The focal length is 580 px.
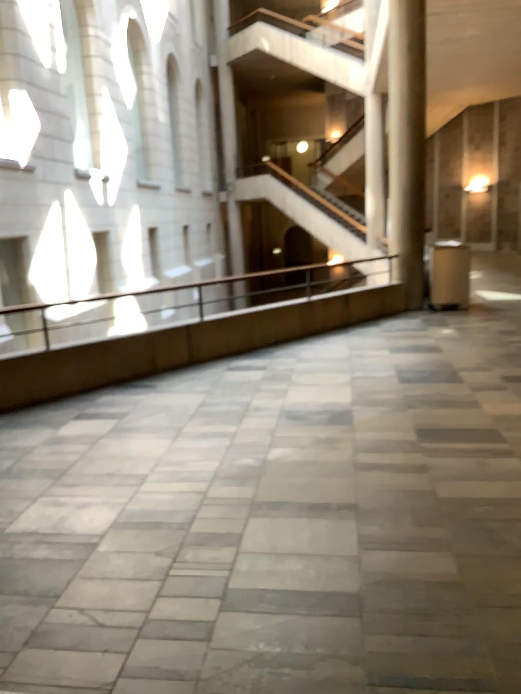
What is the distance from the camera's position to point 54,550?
2994mm

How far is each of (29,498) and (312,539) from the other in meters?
1.77

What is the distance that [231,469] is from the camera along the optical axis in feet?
12.7

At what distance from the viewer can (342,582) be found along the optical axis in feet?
8.58

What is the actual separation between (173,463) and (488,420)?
7.93 feet

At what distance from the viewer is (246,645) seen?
2.26 m

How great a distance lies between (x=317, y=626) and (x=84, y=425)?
9.86 feet

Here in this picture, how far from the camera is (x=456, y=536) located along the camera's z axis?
2.92m

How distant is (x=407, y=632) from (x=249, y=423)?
8.33 ft

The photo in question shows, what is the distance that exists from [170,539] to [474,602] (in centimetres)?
149

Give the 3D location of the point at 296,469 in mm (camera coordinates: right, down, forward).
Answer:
(238, 846, 3805)

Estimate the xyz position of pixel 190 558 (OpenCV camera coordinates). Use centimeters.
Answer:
(-34, 108, 287)

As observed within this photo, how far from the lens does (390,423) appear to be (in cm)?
452

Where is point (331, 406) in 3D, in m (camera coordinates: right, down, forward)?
(0.61, 0.57, 4.98)

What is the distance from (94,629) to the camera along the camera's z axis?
2.40 m

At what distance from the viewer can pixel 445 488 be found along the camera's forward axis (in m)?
3.43

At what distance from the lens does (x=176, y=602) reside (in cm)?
255
